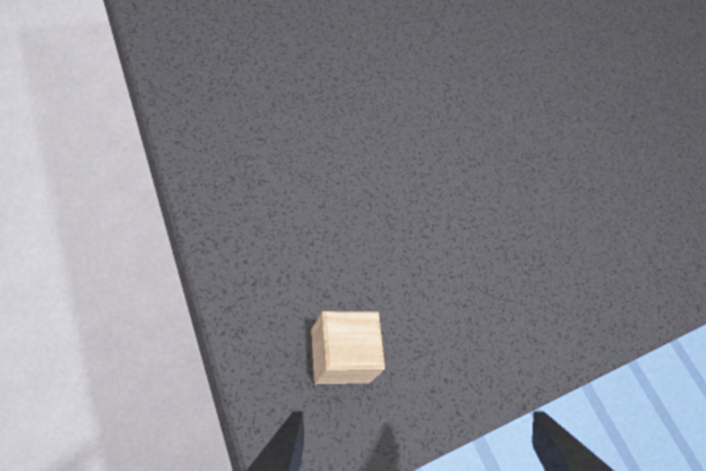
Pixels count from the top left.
approach-axis distance from the jaw tips to the cube at pixel 347,347 ... 77 millimeters
approach-axis distance from the jaw tips to the point at 411,370 ... 105 millimeters
approach-axis distance from the jaw tips to the point at 545,368 ... 125 millimeters
approach-axis distance from the jaw tips to the point at 678,279 ... 187 millimeters
the cube at pixel 347,347 side relative to gripper (left/right) ... left
